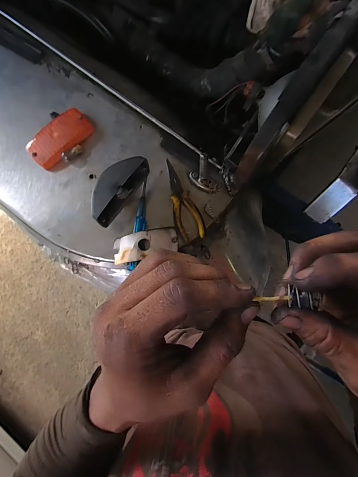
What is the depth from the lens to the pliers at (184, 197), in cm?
52.8
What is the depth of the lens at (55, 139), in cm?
55.1
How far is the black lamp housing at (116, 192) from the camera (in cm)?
48.5
